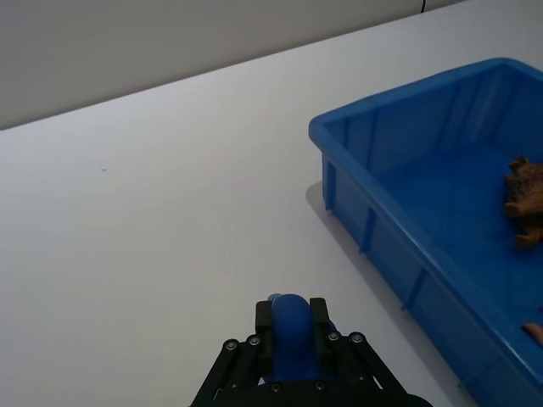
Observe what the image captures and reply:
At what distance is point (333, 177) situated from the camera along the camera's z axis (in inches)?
9.04

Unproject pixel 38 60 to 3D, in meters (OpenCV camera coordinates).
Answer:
(-0.245, -0.144, 0.346)

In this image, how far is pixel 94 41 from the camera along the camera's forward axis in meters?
0.357

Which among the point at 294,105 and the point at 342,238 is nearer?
the point at 342,238

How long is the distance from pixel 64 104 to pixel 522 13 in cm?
64.4

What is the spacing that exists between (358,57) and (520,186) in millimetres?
277

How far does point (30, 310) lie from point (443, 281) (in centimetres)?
25.0

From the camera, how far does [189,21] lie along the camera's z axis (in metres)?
0.385

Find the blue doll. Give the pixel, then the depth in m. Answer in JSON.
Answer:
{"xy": [290, 338], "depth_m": 0.152}

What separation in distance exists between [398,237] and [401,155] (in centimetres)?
13.1

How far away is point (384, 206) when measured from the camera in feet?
0.544

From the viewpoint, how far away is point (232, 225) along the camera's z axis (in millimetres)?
261

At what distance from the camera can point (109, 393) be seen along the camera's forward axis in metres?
0.183

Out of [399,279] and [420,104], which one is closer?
[399,279]

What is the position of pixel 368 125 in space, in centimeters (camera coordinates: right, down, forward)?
(6.8, -5.2, 23.7)

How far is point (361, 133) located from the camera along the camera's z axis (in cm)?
23.9

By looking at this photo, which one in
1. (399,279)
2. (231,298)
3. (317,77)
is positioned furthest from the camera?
(317,77)

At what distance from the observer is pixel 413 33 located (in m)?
0.470
